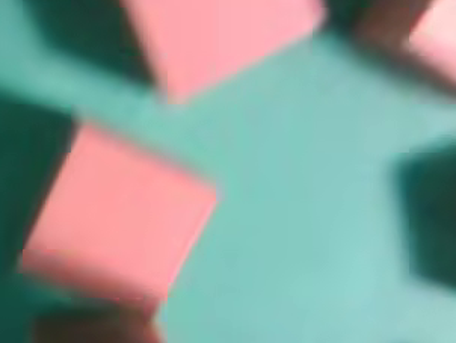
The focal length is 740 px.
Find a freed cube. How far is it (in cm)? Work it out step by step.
Pixel: (124, 213)
Edges: (85, 294), (152, 155)
Apparent size = √((152 − 85)² + (294 − 155)²) = 154 px
Physical size ≈ 3.0 cm
Depth = focal length × physical size / apparent size = 740 × 3.0 / 154 = 14.4 cm
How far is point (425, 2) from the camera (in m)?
0.135
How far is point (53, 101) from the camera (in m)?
0.160
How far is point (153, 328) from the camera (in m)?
0.168
